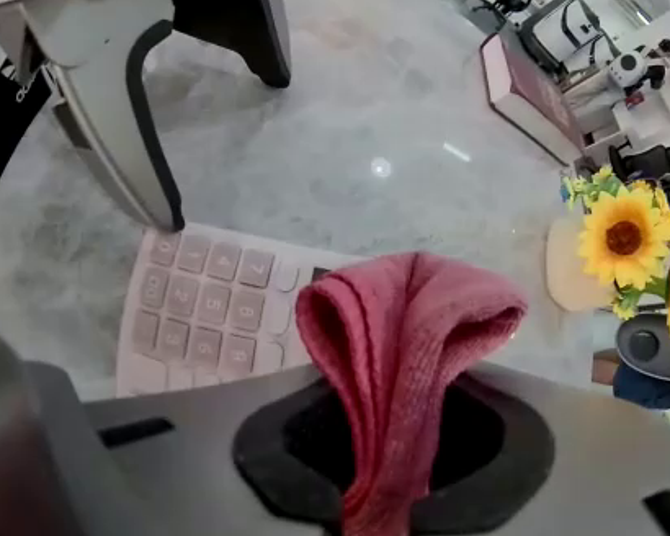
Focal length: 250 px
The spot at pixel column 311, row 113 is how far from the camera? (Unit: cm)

17.0 cm

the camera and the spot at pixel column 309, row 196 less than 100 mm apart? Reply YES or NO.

NO

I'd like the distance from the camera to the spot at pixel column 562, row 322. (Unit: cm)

22.9 cm

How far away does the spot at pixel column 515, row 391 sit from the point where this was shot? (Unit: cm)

6.3 cm

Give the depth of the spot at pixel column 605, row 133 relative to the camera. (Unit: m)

1.598 m

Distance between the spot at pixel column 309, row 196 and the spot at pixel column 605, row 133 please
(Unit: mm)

3958 mm

